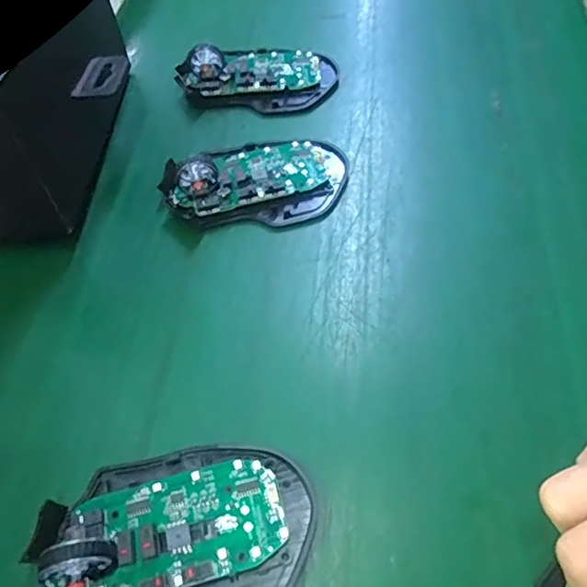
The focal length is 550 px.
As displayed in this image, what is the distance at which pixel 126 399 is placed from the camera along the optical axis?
277 mm

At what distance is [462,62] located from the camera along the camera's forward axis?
429 mm

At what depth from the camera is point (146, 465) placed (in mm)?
253

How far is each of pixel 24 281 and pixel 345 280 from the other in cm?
19.1

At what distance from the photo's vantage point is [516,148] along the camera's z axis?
37.1 cm

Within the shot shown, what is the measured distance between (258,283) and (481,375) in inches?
5.17

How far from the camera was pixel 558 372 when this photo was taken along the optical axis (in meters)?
0.275

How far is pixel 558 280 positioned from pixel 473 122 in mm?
139

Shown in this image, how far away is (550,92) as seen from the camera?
15.77 inches

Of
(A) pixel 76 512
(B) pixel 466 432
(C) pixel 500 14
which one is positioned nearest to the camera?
(A) pixel 76 512

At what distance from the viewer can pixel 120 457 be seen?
0.257 metres

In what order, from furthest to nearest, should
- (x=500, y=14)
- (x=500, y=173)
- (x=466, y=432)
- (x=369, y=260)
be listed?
(x=500, y=14)
(x=500, y=173)
(x=369, y=260)
(x=466, y=432)

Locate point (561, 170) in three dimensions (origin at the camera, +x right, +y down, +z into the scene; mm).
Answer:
(176, -81, 360)

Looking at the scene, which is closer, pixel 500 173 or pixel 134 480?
pixel 134 480

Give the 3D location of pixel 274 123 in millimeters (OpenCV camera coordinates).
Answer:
(-14, -124, 400)

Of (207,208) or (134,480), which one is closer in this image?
(134,480)

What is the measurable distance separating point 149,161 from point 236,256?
0.348 ft

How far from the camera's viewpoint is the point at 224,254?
0.330 meters

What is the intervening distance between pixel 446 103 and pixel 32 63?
286 millimetres

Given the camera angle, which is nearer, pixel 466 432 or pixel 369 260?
pixel 466 432

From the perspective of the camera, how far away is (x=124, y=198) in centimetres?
35.6

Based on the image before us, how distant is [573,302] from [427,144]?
0.144 metres

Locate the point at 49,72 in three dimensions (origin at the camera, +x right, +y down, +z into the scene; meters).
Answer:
(-0.165, -0.150, 0.371)
